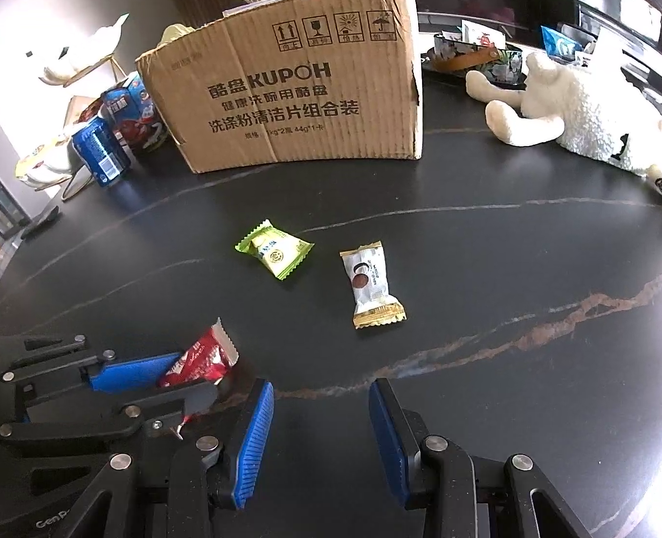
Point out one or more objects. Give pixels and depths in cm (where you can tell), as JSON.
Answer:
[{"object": "white-and-gold snack packet", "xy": [370, 282], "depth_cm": 15.7}, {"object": "cardboard box", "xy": [297, 102], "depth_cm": 21.0}, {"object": "green snack packet", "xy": [275, 249], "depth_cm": 18.5}, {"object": "white plush toy", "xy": [575, 112]}]

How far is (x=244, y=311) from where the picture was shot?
173 millimetres

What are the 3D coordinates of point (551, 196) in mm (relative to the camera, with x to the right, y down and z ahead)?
(182, -66, 195)

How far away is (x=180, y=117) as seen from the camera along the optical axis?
0.23 meters

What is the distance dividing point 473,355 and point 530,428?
0.05 metres

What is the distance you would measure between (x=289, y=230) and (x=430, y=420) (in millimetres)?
151

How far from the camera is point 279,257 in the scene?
0.597 feet

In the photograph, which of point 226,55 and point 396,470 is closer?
point 396,470

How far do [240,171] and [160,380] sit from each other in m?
0.21

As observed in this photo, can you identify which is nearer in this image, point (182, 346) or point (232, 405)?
point (232, 405)

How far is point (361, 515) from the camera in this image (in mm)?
97

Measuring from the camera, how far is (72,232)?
1.017ft

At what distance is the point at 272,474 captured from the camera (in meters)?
0.11

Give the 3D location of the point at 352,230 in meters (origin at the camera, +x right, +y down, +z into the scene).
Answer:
(0.014, -0.026, 0.199)

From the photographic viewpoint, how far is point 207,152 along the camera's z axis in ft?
0.87

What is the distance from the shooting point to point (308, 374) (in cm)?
14.3

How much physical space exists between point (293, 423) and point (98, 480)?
0.10 metres
